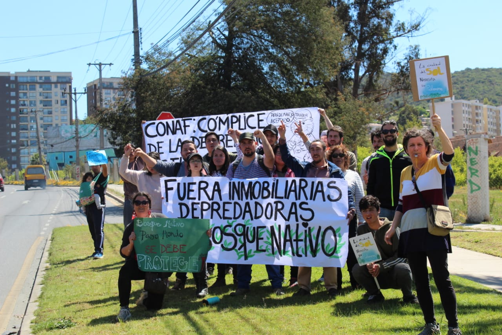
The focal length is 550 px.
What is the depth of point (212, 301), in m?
6.36
